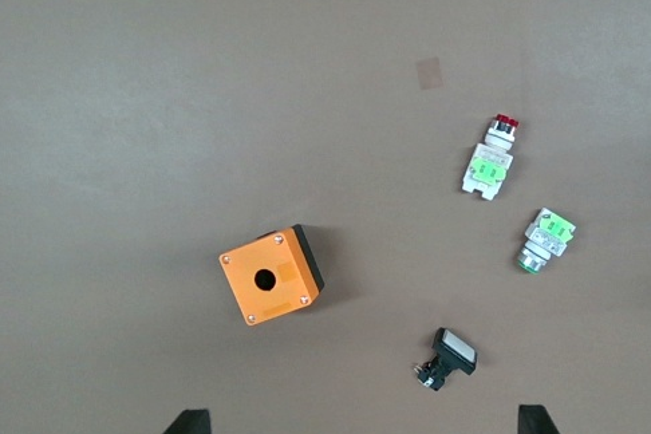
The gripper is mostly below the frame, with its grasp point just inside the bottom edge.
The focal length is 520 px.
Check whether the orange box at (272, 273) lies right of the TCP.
no
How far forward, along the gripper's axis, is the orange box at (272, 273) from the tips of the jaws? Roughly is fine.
The orange box at (272, 273): 0.35 m.
